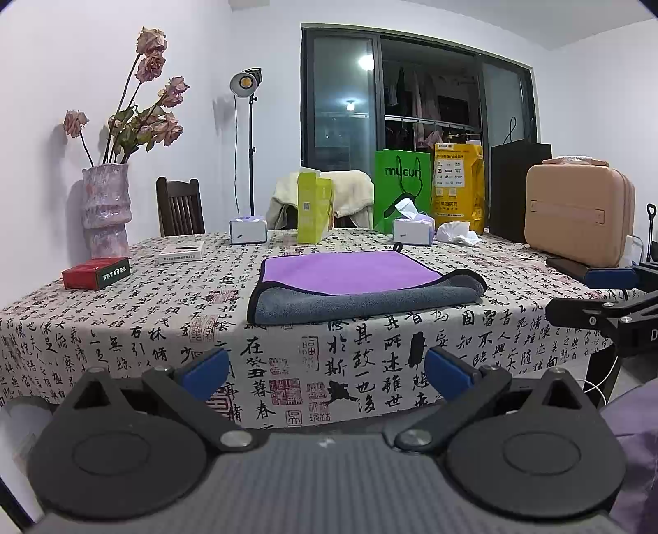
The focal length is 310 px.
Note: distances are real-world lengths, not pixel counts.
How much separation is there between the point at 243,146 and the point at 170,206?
1048mm

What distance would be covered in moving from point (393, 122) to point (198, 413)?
3497 millimetres

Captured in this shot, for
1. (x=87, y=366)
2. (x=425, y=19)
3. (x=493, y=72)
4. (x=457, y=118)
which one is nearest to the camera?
(x=87, y=366)

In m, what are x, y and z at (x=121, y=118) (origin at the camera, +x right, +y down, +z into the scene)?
(-0.450, -0.338, 0.494)

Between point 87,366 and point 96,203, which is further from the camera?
point 96,203

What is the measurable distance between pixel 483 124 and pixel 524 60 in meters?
1.075

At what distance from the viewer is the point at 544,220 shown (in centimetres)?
65.0

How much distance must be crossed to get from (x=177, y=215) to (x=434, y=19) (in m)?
2.795

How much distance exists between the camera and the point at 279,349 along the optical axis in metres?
0.316

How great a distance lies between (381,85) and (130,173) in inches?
85.19

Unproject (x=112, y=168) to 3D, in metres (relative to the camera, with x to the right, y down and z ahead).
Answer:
(-0.509, -0.249, 0.563)

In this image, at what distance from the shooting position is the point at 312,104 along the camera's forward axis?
2230mm

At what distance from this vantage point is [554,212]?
0.611 m

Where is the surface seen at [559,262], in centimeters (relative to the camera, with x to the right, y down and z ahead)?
(50.9, -2.4, 53.6)

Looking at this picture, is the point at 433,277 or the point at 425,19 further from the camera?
the point at 425,19

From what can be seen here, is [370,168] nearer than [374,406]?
No

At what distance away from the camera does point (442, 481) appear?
4.4cm

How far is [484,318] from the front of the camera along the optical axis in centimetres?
34.1

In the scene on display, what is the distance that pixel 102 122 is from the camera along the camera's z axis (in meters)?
0.620

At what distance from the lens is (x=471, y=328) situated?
1.120 ft

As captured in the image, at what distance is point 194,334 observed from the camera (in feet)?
1.005

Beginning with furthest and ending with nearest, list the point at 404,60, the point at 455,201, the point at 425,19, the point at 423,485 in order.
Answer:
the point at 404,60, the point at 425,19, the point at 455,201, the point at 423,485

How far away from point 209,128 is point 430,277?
6.032 ft
